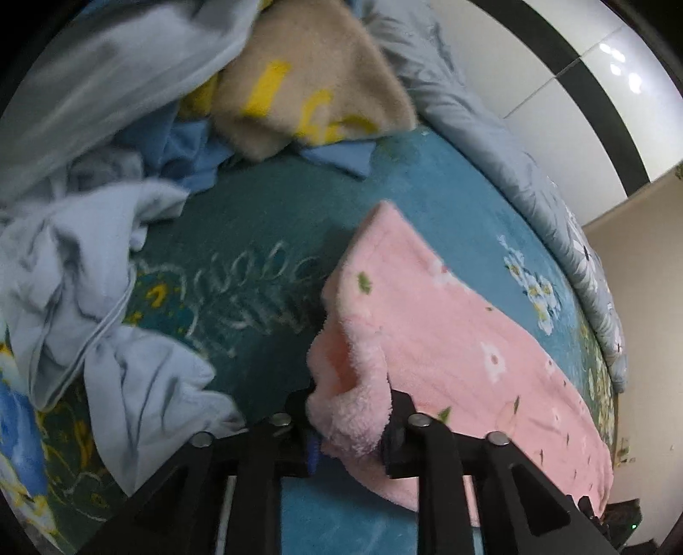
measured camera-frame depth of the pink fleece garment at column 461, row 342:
175 mm.
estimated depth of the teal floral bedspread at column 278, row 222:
173 mm.
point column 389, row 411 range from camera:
81 mm.
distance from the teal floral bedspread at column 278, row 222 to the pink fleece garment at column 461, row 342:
155 mm.
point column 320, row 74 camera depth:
143 mm.
